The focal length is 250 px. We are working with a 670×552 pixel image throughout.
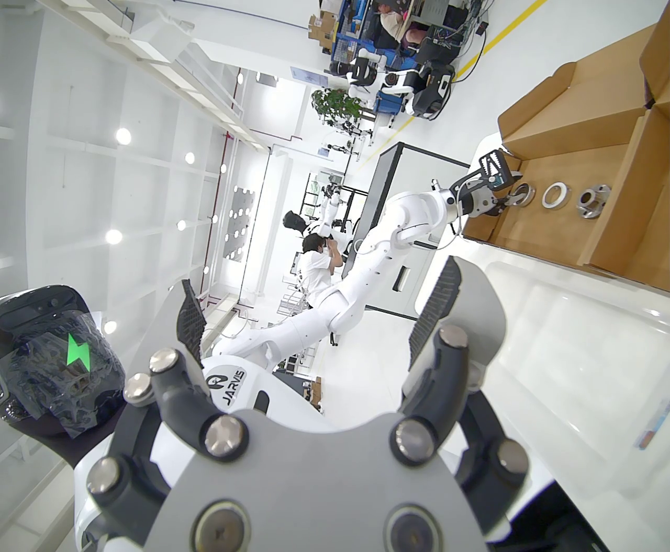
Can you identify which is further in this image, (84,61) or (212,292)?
(212,292)

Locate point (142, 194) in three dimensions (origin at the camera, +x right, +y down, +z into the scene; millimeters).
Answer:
(-2796, -1204, 3855)

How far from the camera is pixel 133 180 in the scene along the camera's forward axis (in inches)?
143.01

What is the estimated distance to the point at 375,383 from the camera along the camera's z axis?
3.043 m

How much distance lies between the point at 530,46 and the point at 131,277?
17.979ft

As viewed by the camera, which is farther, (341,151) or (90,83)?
(341,151)

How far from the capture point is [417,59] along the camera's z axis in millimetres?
3164

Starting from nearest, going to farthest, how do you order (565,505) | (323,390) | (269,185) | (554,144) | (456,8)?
1. (565,505)
2. (554,144)
3. (456,8)
4. (323,390)
5. (269,185)

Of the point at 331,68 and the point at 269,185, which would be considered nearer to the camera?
the point at 331,68

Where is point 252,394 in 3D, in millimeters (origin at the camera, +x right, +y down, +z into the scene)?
(-102, 180, 366)

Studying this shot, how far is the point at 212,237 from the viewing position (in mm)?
6237

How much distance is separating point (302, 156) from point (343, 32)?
2.623 m

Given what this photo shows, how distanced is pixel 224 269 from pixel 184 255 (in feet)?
4.621

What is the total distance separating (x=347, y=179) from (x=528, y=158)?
5663 mm

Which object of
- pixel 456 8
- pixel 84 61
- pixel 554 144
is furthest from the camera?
pixel 456 8

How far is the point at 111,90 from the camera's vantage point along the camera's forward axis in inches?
115.77

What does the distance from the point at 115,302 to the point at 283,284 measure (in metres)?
3.549

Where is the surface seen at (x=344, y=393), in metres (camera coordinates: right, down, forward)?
(0.356, 1.969, 4.007)

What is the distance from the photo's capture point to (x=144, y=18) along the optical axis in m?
2.735

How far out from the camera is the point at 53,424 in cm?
30.7

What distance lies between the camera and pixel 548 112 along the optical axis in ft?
1.598

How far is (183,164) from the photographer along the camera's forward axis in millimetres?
4586

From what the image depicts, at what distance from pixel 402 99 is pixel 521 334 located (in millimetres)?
4666
